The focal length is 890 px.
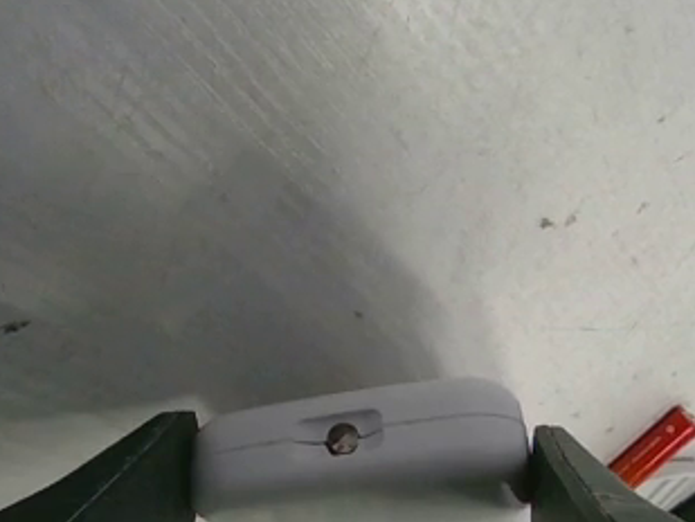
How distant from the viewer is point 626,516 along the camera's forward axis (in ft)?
0.319

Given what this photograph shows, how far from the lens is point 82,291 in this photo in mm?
132

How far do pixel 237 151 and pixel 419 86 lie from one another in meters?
0.029

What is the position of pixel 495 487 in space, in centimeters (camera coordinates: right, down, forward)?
(2.3, 3.5, 13.2)

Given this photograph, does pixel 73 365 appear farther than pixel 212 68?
Yes

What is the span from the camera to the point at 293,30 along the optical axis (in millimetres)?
118

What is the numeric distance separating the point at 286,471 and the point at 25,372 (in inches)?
1.72

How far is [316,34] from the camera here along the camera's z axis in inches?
4.74

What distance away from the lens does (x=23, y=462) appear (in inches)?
5.97

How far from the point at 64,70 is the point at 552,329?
5.03 inches

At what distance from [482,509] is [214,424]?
0.045 m

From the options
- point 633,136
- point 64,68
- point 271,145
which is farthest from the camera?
point 633,136

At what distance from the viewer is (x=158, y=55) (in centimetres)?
11.3

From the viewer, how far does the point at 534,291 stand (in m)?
0.186

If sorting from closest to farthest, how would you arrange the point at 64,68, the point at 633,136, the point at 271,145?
the point at 64,68
the point at 271,145
the point at 633,136

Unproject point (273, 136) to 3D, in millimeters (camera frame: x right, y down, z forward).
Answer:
(-10, -17, 129)

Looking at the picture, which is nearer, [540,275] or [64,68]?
[64,68]

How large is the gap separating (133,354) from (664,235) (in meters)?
0.118

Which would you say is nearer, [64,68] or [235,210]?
[64,68]

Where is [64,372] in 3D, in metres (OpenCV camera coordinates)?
(-0.045, 0.018, 0.142)

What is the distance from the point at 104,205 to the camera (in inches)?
4.89

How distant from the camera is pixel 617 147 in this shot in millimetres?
165

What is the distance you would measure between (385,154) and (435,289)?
1.52 inches
